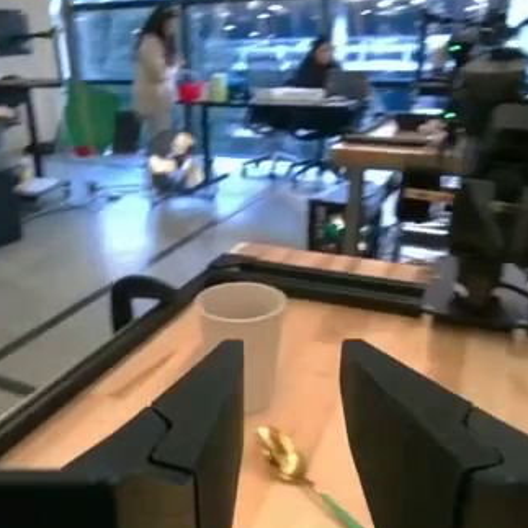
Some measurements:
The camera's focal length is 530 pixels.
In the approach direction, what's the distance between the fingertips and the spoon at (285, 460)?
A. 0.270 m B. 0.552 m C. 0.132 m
A. 0.270 m
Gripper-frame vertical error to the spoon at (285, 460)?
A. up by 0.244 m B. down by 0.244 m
B. down by 0.244 m
